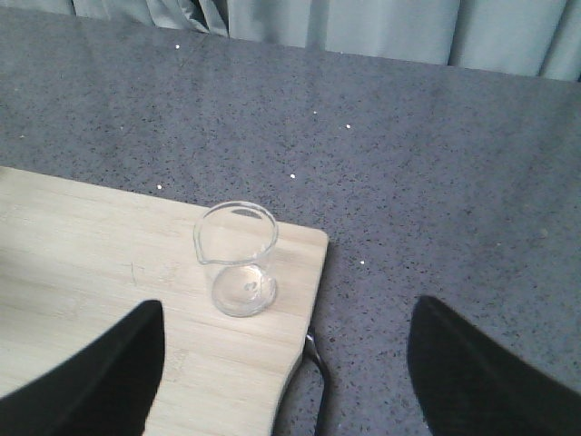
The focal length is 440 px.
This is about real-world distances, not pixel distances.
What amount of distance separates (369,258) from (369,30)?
0.35 m

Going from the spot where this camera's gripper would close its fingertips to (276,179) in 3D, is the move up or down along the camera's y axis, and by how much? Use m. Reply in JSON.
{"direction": "up", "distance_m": 0.059}

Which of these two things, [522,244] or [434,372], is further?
[522,244]

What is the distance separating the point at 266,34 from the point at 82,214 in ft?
1.24

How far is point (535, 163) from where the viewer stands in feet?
1.44

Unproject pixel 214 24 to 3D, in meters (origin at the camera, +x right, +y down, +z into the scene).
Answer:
(-0.107, -0.248, 0.602)

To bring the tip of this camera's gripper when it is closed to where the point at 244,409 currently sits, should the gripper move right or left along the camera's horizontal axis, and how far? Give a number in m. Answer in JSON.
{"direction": "left", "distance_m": 0.028}

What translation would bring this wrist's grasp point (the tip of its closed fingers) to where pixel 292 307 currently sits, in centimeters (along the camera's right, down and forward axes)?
(-0.2, 3.3, 17.4)

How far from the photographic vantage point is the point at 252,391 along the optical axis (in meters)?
0.25

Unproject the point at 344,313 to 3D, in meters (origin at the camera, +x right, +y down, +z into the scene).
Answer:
(0.035, 0.073, 0.310)

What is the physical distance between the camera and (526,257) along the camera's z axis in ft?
1.16

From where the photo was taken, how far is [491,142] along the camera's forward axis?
18.19 inches

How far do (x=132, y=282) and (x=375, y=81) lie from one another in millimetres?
377

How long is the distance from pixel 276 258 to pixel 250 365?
3.19 inches

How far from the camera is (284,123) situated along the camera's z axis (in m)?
0.47

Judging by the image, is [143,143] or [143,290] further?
[143,143]

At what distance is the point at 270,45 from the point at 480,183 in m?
0.34

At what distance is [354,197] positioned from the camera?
0.40m

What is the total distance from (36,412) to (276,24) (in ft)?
1.98

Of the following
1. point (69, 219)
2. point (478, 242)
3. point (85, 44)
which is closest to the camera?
point (69, 219)

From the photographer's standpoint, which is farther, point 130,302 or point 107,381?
point 130,302

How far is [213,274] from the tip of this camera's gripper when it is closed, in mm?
147

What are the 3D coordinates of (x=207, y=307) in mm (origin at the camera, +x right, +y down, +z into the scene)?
(-56, 64, 289)

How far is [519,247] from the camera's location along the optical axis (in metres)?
0.36

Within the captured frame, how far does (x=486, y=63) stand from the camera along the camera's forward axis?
1.884ft

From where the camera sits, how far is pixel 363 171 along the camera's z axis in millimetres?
421

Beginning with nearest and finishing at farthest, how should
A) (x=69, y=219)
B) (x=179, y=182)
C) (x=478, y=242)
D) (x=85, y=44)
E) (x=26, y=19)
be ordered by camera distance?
(x=69, y=219) → (x=478, y=242) → (x=179, y=182) → (x=85, y=44) → (x=26, y=19)
